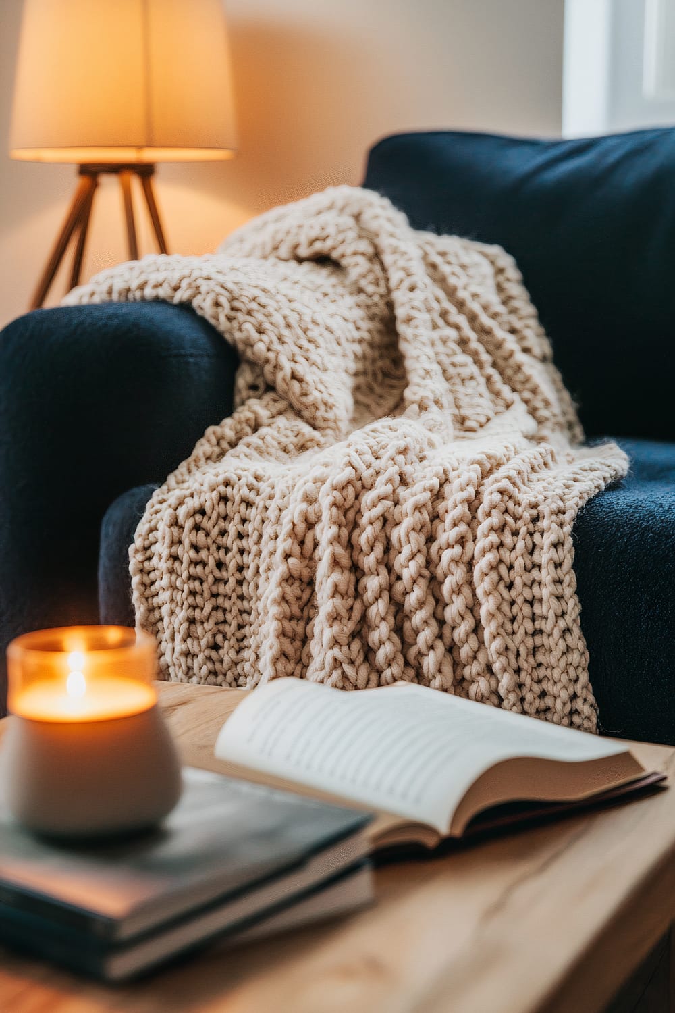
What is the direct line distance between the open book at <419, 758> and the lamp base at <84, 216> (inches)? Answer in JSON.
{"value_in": 60.3}

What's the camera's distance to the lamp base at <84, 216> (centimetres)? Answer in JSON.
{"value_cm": 238.8}

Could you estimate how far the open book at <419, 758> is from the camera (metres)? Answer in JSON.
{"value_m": 1.034}

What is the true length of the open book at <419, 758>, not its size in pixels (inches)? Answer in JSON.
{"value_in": 11.2}

